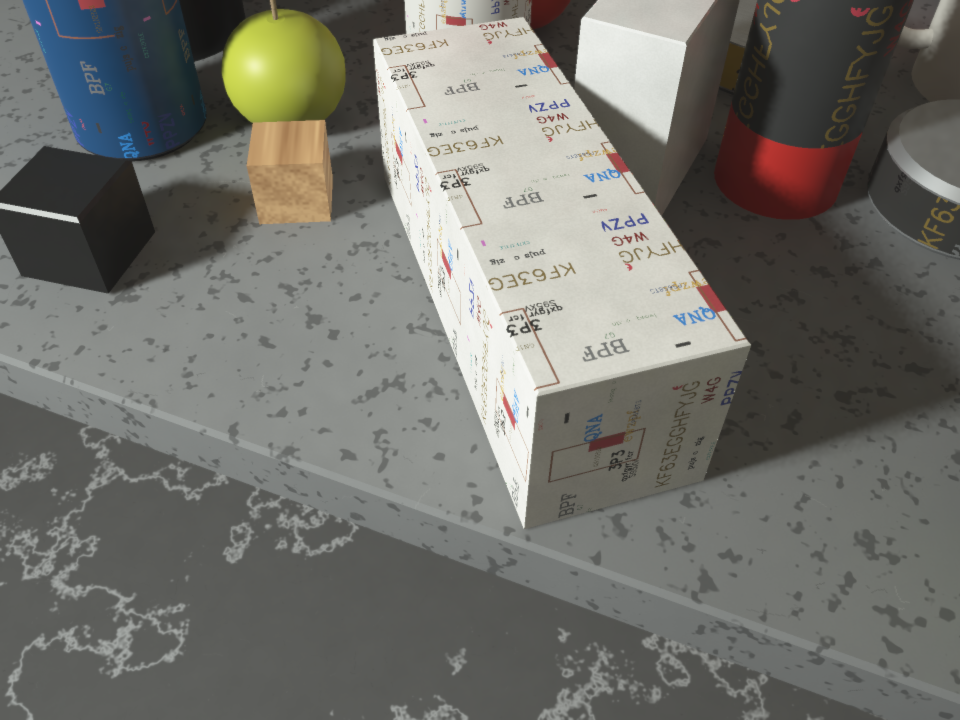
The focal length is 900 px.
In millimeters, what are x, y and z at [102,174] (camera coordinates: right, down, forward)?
(-156, -77, 372)

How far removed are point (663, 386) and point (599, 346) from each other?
24 mm

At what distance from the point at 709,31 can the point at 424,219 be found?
14.1cm

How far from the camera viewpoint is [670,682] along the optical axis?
1.20 meters

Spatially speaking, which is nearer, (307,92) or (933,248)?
(933,248)

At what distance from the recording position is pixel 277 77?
424 millimetres

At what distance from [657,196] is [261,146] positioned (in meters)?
0.18

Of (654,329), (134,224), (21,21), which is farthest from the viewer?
(21,21)

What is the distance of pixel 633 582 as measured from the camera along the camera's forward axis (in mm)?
299

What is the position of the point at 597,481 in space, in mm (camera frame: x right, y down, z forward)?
(39, 41, 302)

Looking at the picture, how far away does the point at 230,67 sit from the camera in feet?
1.41

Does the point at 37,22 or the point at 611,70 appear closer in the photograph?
the point at 611,70

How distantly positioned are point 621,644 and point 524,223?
1046 mm

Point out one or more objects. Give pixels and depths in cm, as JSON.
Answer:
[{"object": "cube", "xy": [74, 218], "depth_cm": 35.4}]

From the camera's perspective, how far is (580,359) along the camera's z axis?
0.26 meters

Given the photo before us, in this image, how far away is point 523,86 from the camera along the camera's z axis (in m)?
0.36

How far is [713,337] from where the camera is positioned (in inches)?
10.67

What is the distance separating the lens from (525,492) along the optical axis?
0.30 meters
